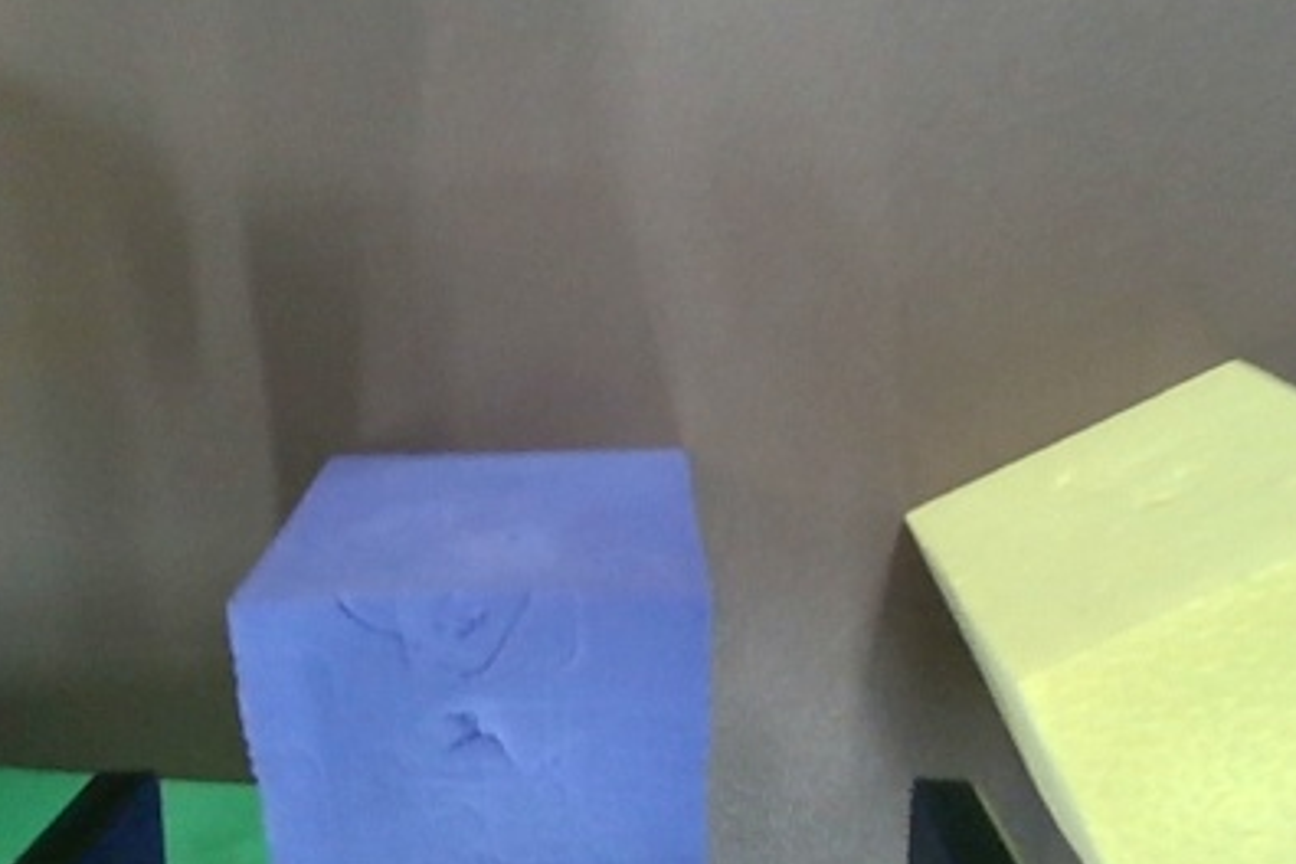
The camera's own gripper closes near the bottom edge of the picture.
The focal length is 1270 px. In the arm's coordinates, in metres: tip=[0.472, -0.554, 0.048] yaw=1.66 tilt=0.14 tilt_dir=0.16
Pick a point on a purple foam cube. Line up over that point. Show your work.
Purple foam cube: pixel (479, 724)
Going straight down, the gripper lands at: (536, 850)
Error right in the image ≈ -0.005 m
Error up in the image ≈ 0.024 m
Image right, in the arm's axes = (cos(yaw), sin(yaw)) = (cos(1.66), sin(1.66)) = (-0.089, 0.996)
Image up, in the arm's axes = (-sin(yaw), cos(yaw)) = (-0.996, -0.089)
Move = error right × image right + error up × image up = -0.005 × (-0.089, 0.996) + 0.024 × (-0.996, -0.089) = (-0.023, -0.007) m
Goal = tip + move = (0.472, -0.554) + (-0.023, -0.007) = (0.449, -0.561) m
Distance to move = √((-0.023)² + (-0.007)²) = 0.024 m
Already lined up (within 0.02 m)? 0.024 ≥ 0.02, so no
